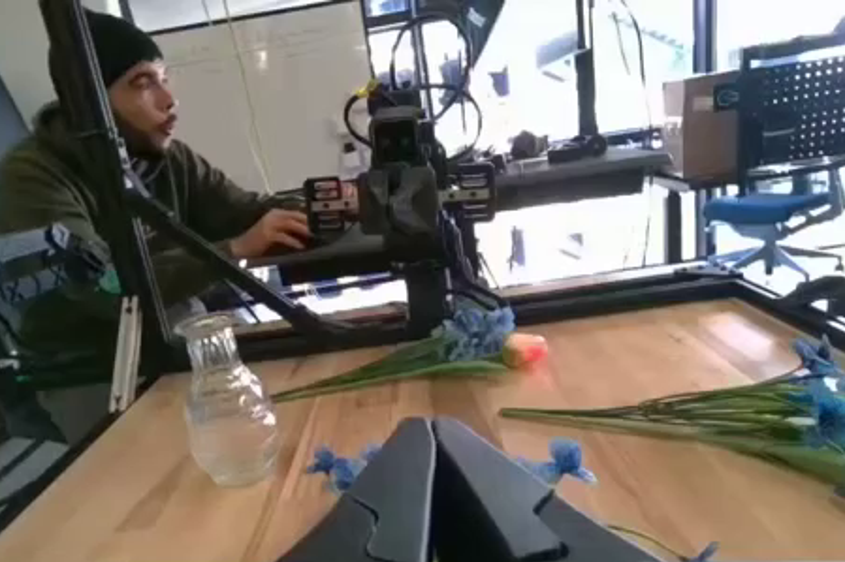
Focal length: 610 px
Camera distance of the blue flower seen at (815, 358) (millimeters)?
approximately 429 mm
what's the side-to-side gap from the fingers to the blue flower seen at (815, 358)
In millimeters, please.
right by 298 mm
